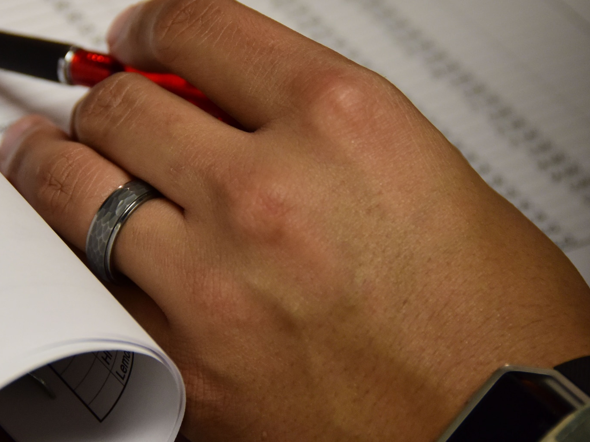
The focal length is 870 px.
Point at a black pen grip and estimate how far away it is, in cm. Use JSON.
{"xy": [18, 53], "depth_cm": 20.7}
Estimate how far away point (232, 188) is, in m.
0.17
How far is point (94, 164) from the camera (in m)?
0.19
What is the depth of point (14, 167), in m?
0.20
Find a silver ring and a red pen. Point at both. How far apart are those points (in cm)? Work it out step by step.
Silver ring: at (113, 226), depth ≈ 17.7 cm
Red pen: at (55, 63), depth ≈ 20.5 cm
Difference in the image plane ≈ 4.0 cm
Depth difference = 20.5 - 17.7 = 2.8 cm
Distance = √(difference in the image plane² + depth difference²) = √(4.0² + 2.8²) = 4.9 cm
